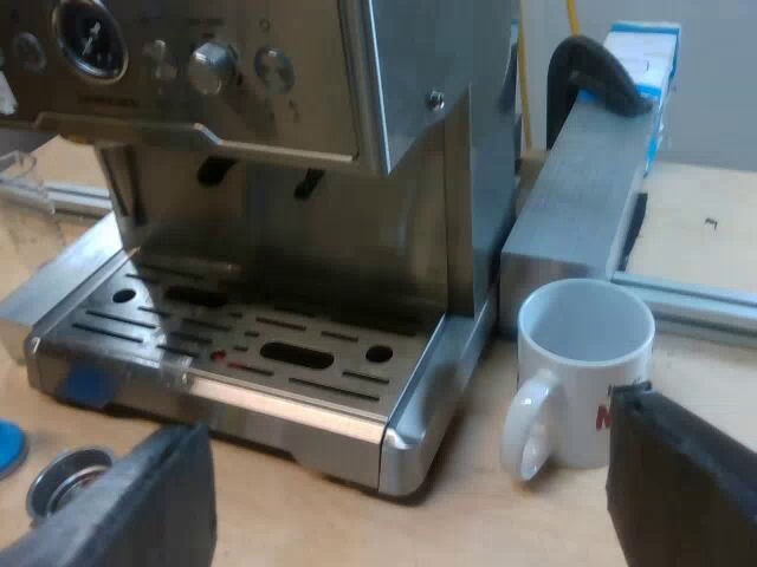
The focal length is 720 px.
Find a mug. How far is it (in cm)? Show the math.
Pixel: (584, 330)
Opposite edges: (567, 464), (592, 280)
Apparent span = √((592 - 567)² + (464 - 280)²) = 186 px
True span ≈ 12.2 cm
Distance from the camera = focal length × true span / apparent span = 720 × 12.2 / 186 = 47.2 cm
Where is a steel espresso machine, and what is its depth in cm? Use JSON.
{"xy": [305, 156], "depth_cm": 35.0}
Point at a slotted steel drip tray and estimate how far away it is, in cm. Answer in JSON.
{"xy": [161, 315], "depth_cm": 54.9}
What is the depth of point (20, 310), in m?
0.581
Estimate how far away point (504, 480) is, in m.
0.475
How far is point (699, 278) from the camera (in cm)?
61.6
